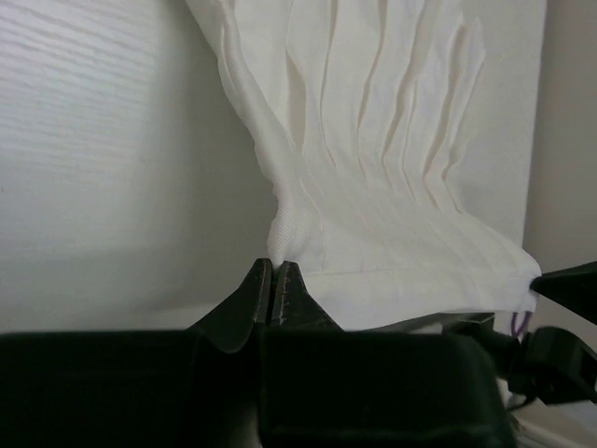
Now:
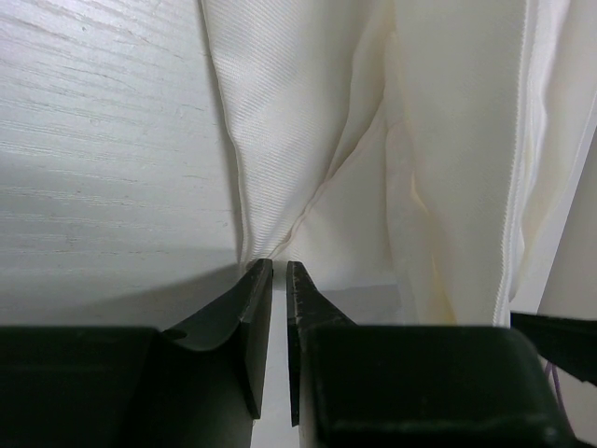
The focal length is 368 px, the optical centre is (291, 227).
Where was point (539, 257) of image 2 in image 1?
[508, 187]
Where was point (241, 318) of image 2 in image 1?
on the gripper
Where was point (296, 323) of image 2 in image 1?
on the gripper
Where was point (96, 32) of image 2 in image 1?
out of view
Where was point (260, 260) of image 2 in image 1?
on the gripper
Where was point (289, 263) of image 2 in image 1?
on the gripper
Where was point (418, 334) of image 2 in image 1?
on the gripper
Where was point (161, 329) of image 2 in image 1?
on the gripper
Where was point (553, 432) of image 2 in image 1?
on the gripper
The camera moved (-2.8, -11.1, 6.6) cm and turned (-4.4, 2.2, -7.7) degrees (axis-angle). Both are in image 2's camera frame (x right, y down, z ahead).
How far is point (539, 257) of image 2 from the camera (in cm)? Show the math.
Match in image 1: (508, 187)
Lens distortion: small
Corrected for the turn = (508, 187) rotated by (4.4, -2.2, 7.7) degrees = (496, 188)
Parallax in y = 188 - 257 = -69 px
Pixels from centre = 188 - 227 = -39 px
Depth = (focal length * move down - pixels from centre * move ahead) / parallax = (368 * (-11.1) - (-39) * 6.6) / (-69) = (-4084.8 - (-257.4)) / (-69) = -3827.4 / (-69) = 55.5 cm
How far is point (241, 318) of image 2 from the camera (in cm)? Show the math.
Match in image 1: it moves with the camera, so can't triangulate
Estimated depth ≈ 8.8 cm
